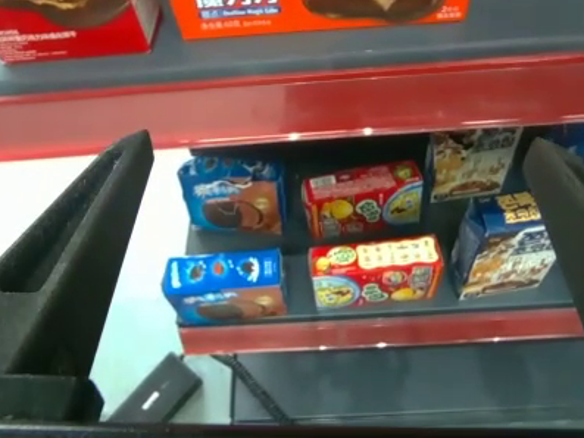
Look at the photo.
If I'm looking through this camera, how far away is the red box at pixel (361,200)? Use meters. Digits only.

0.589

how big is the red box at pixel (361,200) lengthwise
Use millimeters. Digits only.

146

